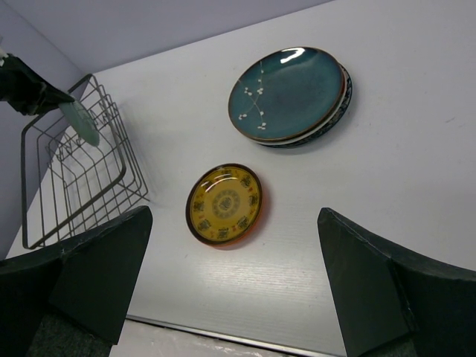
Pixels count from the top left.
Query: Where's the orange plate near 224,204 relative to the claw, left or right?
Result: Left
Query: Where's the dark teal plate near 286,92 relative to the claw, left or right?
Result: Right
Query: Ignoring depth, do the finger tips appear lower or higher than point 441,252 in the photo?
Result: Higher
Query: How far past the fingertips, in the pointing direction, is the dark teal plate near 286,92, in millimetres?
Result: Approx. 396 millimetres
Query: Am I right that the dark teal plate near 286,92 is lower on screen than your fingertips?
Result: No
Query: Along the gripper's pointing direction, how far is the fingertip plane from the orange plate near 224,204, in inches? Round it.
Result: Approx. 9 inches
